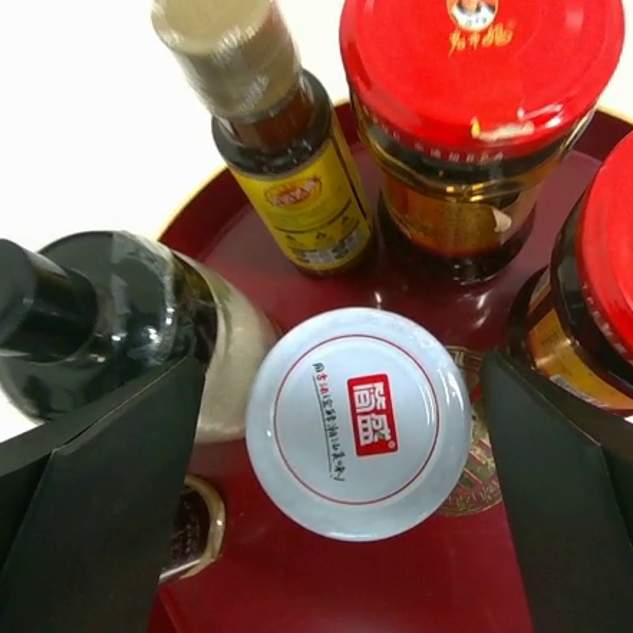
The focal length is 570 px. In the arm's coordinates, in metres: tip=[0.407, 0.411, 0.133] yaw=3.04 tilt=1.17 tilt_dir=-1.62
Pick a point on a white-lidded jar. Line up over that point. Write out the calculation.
White-lidded jar: at (359, 425)
Where the gripper would land: (342, 370)
Gap right in the image ~ 0.005 m
Gap up in the image ~ -0.015 m
Image right, in the arm's axes = (cos(yaw), sin(yaw)) = (cos(3.04), sin(3.04)) = (-0.995, 0.101)
Image up, in the arm's axes = (-sin(yaw), cos(yaw)) = (-0.101, -0.995)
Move = gap right * image right + gap up * image up = 0.005 * (-0.995, 0.101) + (-0.015) * (-0.101, -0.995) = (-0.003, 0.015) m
Goal = tip + move = (0.407, 0.411) + (-0.003, 0.015) = (0.404, 0.426) m
Length of the move = sqrt((-0.003)**2 + 0.015**2) = 0.015 m
Lined up before the move (within 0.02 m)? 0.015 < 0.02, so yes
